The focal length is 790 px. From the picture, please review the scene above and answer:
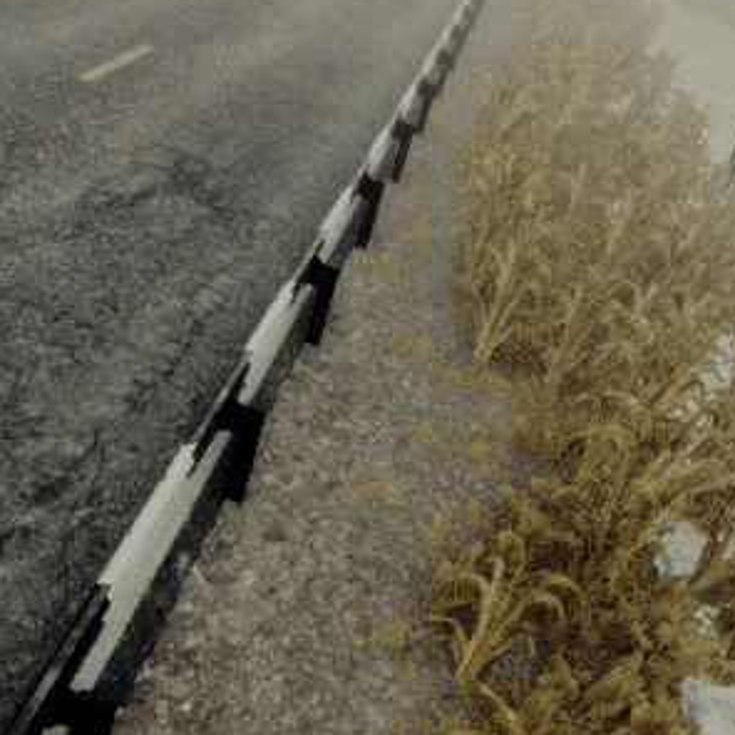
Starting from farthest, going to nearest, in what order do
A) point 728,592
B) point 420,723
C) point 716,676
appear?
point 728,592 > point 716,676 > point 420,723

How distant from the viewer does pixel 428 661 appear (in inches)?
219

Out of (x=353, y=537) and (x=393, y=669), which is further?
(x=353, y=537)

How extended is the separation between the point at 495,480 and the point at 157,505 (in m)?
3.10

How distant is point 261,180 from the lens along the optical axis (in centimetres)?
957

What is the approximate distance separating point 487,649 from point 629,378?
2.44 metres

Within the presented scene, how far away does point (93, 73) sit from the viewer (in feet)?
34.5

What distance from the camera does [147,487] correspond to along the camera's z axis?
594 centimetres

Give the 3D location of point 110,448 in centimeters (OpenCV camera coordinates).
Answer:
(-171, 49, 610)

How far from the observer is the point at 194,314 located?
741 centimetres

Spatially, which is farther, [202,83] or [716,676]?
[202,83]

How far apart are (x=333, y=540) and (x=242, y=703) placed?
4.25 feet

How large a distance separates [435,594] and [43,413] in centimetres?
302

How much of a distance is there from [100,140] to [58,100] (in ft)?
3.20

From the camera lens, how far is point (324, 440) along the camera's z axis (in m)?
6.86

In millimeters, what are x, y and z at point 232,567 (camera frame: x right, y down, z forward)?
(-828, 1262, 5791)

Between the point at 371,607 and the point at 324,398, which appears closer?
the point at 371,607

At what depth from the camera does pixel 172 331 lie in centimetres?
716

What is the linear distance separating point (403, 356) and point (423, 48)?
1019 centimetres

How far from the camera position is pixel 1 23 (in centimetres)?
1103

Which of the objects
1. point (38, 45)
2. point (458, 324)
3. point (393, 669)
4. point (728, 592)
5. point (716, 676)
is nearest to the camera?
point (393, 669)

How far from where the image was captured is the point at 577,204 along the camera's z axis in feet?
32.9

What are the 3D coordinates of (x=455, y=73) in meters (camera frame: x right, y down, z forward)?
(1.80, -6.07, 15.55)
